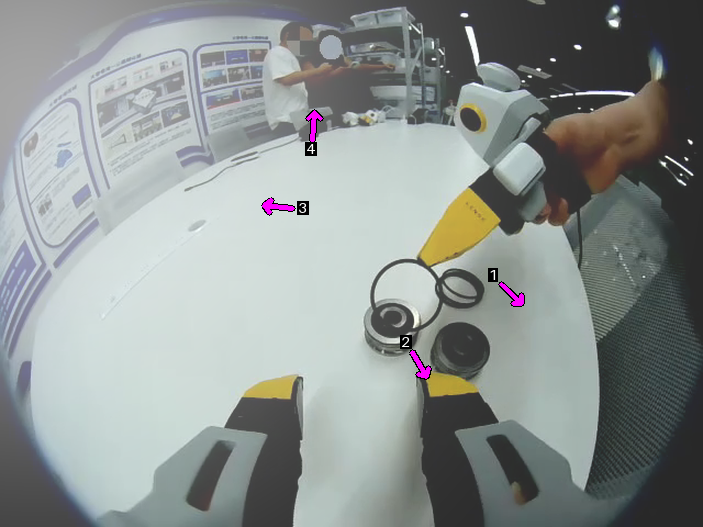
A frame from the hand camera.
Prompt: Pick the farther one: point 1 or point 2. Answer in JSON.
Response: {"answer": "point 1"}

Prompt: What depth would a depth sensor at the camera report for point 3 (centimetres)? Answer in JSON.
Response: {"answer_cm": 37.9}

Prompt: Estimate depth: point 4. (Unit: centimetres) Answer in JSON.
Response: {"answer_cm": 130.1}

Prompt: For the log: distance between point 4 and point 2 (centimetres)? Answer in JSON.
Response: {"answer_cm": 166.6}

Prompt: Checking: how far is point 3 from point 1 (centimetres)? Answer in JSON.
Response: {"answer_cm": 40.5}

